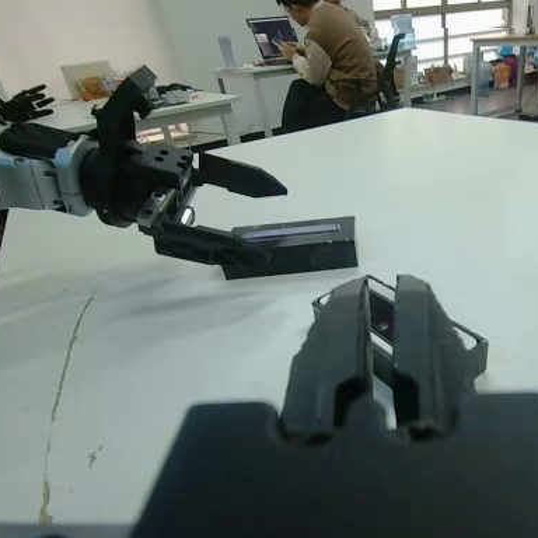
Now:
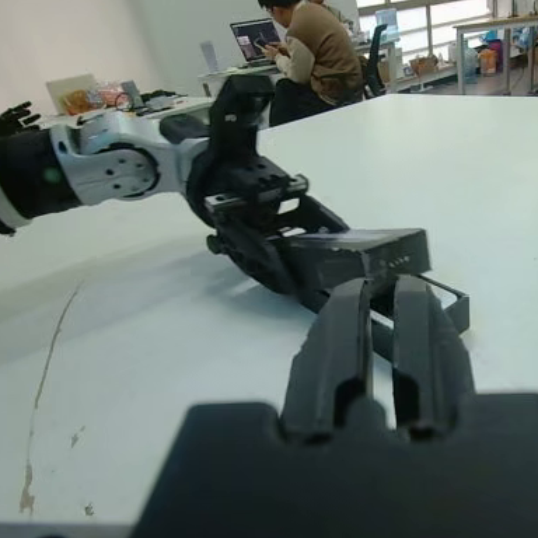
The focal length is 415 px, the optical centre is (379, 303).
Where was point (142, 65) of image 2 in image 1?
[158, 57]
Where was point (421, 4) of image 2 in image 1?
[436, 12]
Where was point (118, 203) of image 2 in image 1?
hidden
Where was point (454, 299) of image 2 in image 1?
[472, 342]
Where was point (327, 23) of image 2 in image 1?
[345, 27]
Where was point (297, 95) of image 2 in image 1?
[311, 97]
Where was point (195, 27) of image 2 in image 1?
[213, 21]
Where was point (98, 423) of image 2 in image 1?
[115, 439]
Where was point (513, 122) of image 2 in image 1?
[526, 148]
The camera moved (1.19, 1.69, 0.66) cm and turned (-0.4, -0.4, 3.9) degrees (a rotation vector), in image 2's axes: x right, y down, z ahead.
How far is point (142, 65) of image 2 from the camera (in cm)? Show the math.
In image 1: (158, 57)
Lens distortion: small
With the camera's turn undone = (158, 57) rotated by (0.4, 0.4, -3.9) degrees = (145, 70)
Parallax in y = 70 - 65 = 5 px, too small to triangulate
Depth ≈ 299.3 cm
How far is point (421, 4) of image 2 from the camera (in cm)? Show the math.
In image 1: (436, 12)
Lens distortion: small
With the camera's turn undone = (436, 12) rotated by (0.4, 0.4, -3.9) degrees = (419, 4)
Parallax in x = 419 - 421 = -2 px, too small to triangulate
Depth ≈ 415.1 cm
